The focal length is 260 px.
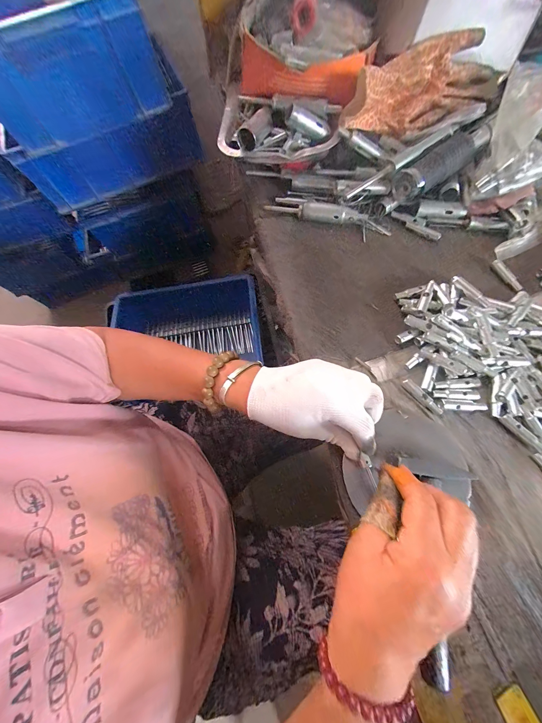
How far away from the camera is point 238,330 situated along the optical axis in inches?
27.24

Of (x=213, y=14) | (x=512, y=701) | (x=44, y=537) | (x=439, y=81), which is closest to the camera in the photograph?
(x=44, y=537)

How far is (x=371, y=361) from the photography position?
1.046 ft

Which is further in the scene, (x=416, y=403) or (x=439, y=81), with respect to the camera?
(x=439, y=81)

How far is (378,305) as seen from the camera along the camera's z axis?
13.59 inches

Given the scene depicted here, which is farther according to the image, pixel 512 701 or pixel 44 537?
pixel 512 701

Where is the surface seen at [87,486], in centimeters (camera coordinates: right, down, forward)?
(-16.1, 10.9, 22.4)

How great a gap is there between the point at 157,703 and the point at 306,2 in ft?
2.526

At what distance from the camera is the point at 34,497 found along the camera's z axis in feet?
0.605

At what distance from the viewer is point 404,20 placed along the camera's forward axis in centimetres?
37.8

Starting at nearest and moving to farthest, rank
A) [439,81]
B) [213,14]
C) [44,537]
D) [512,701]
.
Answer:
[44,537] < [512,701] < [439,81] < [213,14]

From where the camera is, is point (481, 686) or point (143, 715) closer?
point (143, 715)

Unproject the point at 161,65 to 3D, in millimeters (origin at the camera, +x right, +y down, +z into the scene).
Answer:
(-245, -663, 572)

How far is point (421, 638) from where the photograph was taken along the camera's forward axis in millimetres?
162

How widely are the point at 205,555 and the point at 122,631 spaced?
13.2 centimetres

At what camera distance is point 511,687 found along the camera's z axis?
0.716 feet

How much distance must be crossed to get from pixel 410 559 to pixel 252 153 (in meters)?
0.504

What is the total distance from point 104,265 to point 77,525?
3.070 ft

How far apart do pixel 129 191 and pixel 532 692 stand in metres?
1.013

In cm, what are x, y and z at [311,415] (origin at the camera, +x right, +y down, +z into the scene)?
(3.8, 5.1, 24.1)

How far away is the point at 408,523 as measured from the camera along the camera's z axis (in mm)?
185

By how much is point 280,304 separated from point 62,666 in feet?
1.185

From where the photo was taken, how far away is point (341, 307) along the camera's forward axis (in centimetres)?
34.6
